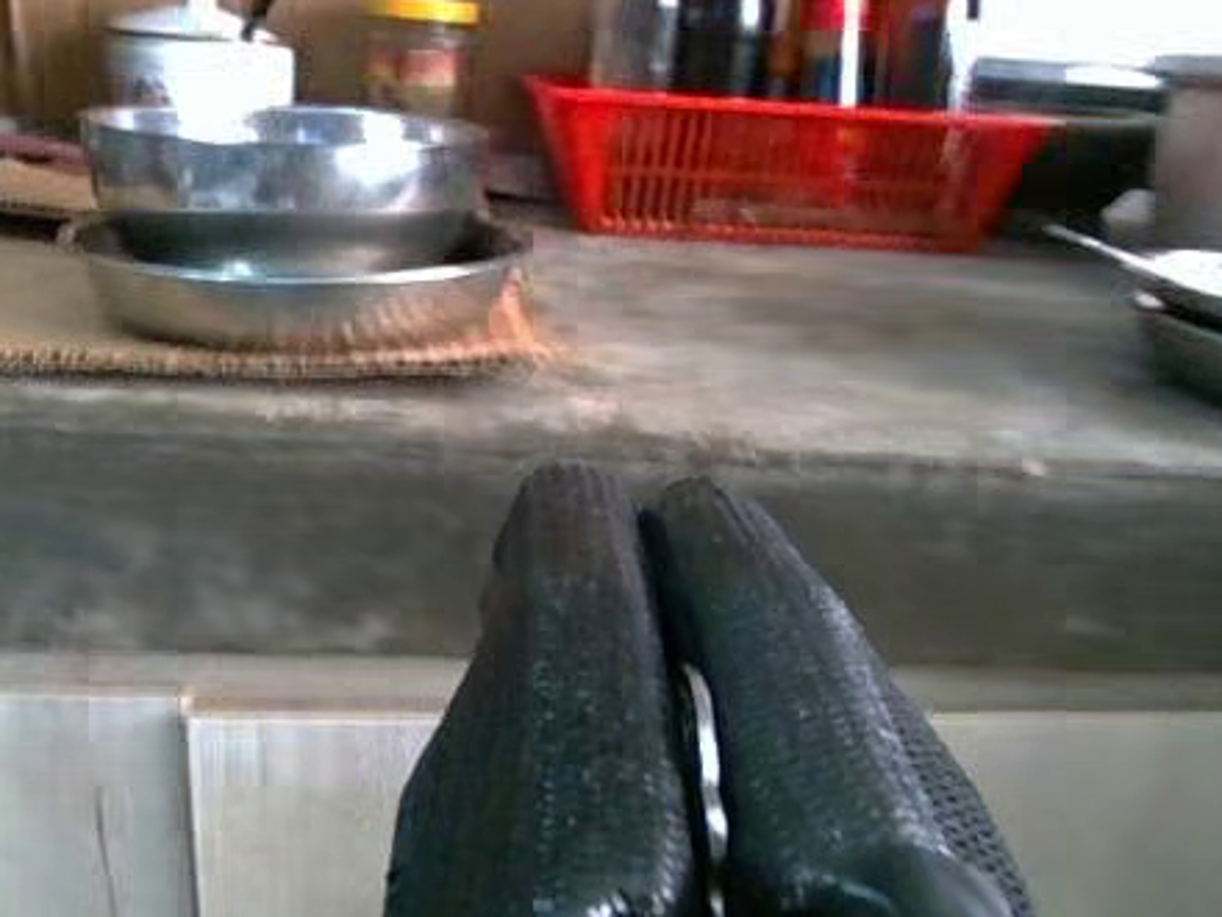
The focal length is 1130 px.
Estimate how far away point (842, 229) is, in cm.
68.2
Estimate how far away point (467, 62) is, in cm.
76.6
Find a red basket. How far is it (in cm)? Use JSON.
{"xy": [654, 165], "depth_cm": 65.1}
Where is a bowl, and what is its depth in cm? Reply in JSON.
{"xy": [315, 193], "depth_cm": 36.5}
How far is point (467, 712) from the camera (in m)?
0.066
